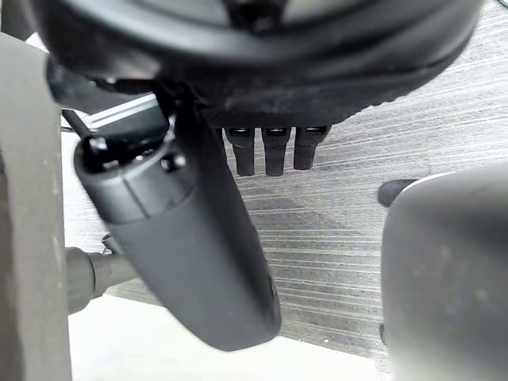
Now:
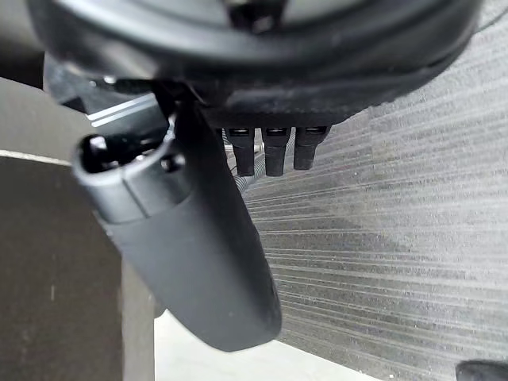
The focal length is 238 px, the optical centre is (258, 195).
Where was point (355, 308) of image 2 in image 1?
[296, 282]
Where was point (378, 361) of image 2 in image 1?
[315, 329]
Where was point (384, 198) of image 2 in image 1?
[325, 179]
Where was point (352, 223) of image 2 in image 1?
[295, 203]
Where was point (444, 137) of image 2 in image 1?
[377, 123]
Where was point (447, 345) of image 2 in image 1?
[373, 308]
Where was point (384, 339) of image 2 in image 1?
[321, 308]
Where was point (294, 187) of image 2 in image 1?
hidden
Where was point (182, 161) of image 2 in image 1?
on the gripper
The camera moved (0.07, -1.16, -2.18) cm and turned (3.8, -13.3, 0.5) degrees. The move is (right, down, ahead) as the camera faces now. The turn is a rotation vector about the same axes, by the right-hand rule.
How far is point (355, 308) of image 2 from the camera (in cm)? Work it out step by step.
Same point in image 1: (296, 282)
Lens distortion: small
Corrected for the turn = (296, 282) rotated by (-3.8, 13.3, -0.5) degrees = (359, 307)
Disparity in x = 359 − 355 = 4 px, too small to triangulate
Estimated depth ≈ 63.6 cm
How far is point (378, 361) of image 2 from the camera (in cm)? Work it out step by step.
Same point in image 1: (315, 329)
Lens distortion: small
Corrected for the turn = (315, 329) rotated by (-3.8, 13.3, -0.5) degrees = (384, 364)
Disparity in x = 384 − 378 = 6 px, too small to triangulate
Estimated depth ≈ 59.4 cm
